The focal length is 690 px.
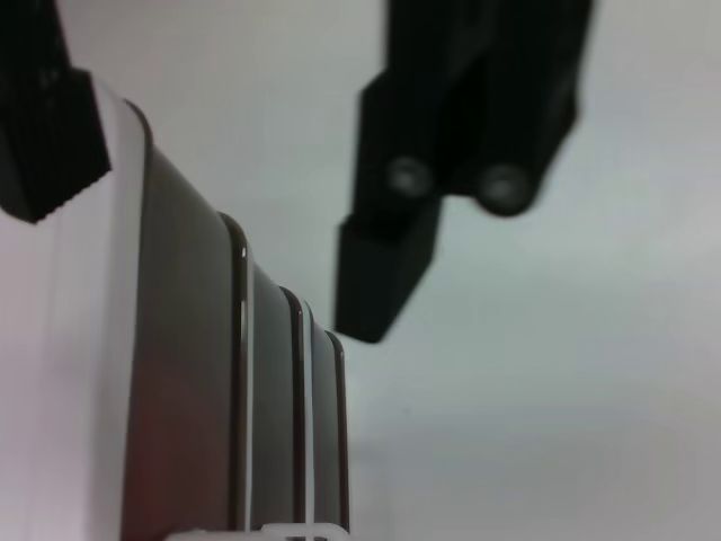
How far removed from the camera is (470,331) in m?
0.424

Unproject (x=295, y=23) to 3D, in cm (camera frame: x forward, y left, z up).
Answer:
(50.5, 4.7, 18.6)

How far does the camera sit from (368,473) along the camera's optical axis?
42.3 cm

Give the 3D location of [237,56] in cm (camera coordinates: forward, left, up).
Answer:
(51.2, 9.0, 16.4)

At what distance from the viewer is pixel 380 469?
42.2cm

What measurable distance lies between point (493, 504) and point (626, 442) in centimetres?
8.4

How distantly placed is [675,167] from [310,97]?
245 millimetres

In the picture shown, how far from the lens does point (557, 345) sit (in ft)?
1.359

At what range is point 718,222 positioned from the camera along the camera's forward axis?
1.347 feet

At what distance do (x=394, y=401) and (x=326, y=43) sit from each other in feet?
0.848

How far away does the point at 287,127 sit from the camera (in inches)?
19.44

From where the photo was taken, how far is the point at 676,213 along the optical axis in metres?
0.415

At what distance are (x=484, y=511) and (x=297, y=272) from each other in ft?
0.641

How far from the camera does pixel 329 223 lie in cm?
47.7

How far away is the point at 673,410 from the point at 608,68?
21.2 cm

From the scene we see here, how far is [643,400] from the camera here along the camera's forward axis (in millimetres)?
401

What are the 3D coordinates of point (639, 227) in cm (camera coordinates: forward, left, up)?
(41.7, -16.8, 3.1)

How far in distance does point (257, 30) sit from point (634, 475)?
39.2cm
